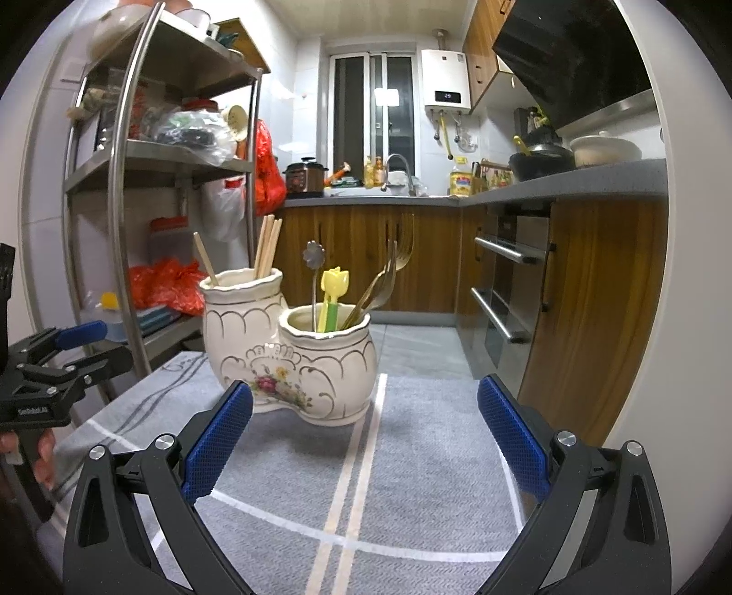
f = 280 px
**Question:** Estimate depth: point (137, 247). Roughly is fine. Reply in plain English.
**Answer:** Its depth is about 73cm.

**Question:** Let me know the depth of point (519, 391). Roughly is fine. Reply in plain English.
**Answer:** It's 64cm away.

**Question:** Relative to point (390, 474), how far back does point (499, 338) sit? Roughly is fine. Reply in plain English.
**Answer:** Looks like 66cm.

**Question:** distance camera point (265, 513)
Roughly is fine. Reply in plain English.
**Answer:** Close to 15cm.

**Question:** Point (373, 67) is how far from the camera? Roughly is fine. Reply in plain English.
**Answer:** 184cm.

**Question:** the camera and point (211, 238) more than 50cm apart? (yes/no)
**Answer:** yes

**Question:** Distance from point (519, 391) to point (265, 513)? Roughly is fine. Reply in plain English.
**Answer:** ~69cm

